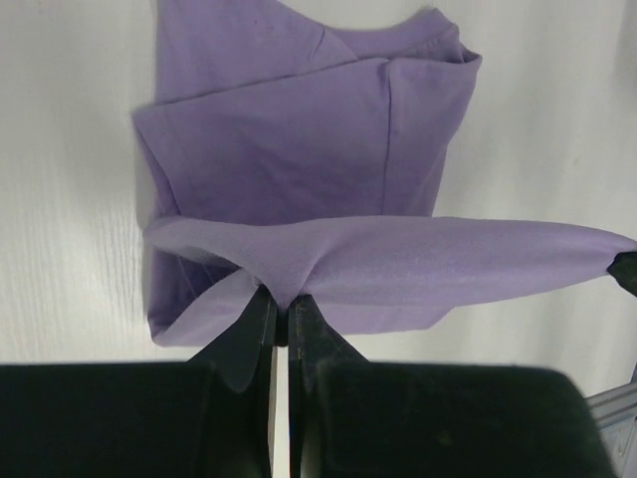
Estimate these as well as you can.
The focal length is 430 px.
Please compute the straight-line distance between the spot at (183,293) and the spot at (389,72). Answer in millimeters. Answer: ~226mm
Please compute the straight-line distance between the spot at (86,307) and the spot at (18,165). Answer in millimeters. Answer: ~97mm
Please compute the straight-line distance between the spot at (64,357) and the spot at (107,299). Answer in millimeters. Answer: ~49mm
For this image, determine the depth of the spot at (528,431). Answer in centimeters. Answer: ~3cm
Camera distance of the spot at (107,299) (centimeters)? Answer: ~28cm
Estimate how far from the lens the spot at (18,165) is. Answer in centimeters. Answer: ~23cm
